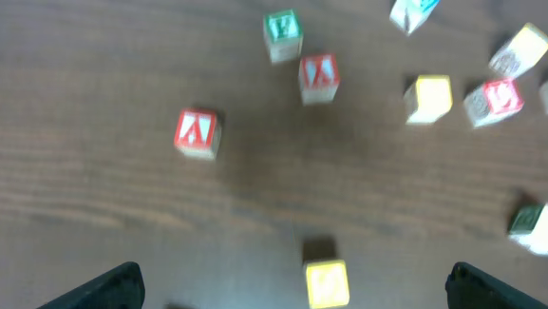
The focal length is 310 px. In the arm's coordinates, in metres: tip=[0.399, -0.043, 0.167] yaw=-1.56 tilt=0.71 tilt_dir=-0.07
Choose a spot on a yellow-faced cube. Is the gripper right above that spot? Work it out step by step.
Yellow-faced cube: at (325, 272)
Going straight down, the gripper lands at: (277, 260)
Gap right in the picture ~ 0.037 m
Gap up in the picture ~ -0.007 m
Picture right, in the arm's axes = (cos(yaw), sin(yaw)) = (cos(-1.56), sin(-1.56)) = (0.011, -1.000)
Picture up, in the arm's axes = (-sin(yaw), cos(yaw)) = (1.000, 0.011)
Move = gap right * picture right + gap up * picture up = 0.037 * (0.011, -1.000) + (-0.007) * (1.000, 0.011) = (-0.007, -0.037) m
Goal = tip + move = (0.399, -0.043) + (-0.007, -0.037) = (0.392, -0.080) m
Length of the move = sqrt((-0.007)**2 + (-0.037)**2) = 0.038 m
Lined up (within 0.02 m)? 0.038 >= 0.02, so no
